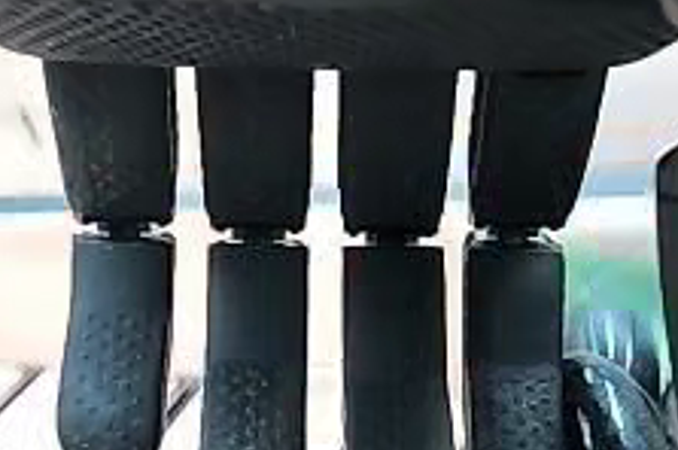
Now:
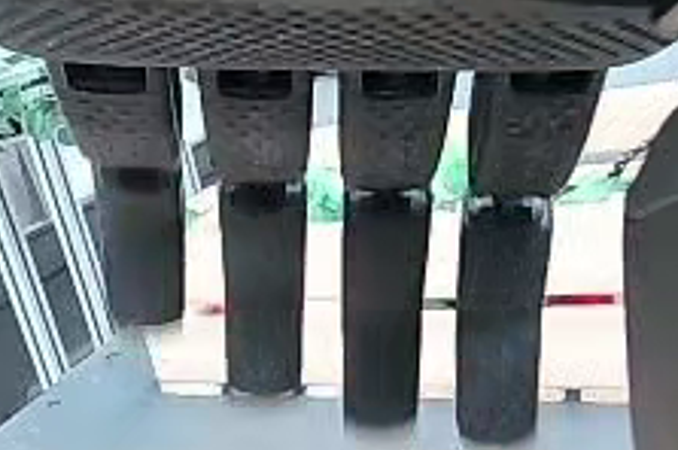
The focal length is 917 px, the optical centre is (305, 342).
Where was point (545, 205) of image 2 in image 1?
moved
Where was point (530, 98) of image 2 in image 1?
on the gripper
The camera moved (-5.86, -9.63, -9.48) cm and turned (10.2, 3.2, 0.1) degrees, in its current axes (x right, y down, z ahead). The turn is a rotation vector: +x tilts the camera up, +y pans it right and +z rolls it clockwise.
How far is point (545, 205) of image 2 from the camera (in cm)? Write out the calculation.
Same point in image 1: it moved, so can't triangulate
Depth by eye: about 15.0 cm
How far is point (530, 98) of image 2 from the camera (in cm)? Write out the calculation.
Same point in image 1: it moves with the camera, so can't triangulate
Depth by eye: about 12.0 cm
